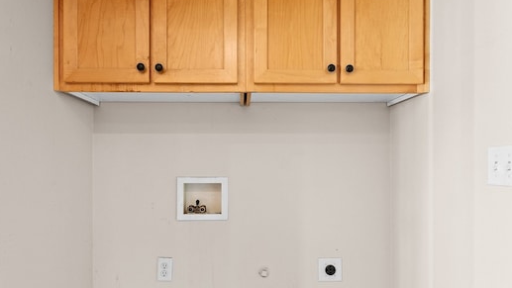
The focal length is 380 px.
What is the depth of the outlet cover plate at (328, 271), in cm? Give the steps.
Endpoints: (318, 269), (342, 269)
Physical size ~ 10.6 cm
Size in pixels = 342 - 318 = 24 px
Depth = focal length * physical size / size in pixels = 380 * 10.6 / 24 = 167.8 cm
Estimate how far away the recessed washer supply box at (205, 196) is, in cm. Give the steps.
Endpoints: (176, 198), (228, 198)
Physical size ~ 23.6 cm
Size in pixels = 228 - 176 = 52 px
Depth = focal length * physical size / size in pixels = 380 * 23.6 / 52 = 172.5 cm
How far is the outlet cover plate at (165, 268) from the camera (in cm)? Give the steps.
Endpoints: (164, 257), (164, 281)
Physical size ~ 10.9 cm
Size in pixels = 281 - 257 = 24 px
Depth = focal length * physical size / size in pixels = 380 * 10.9 / 24 = 172.6 cm
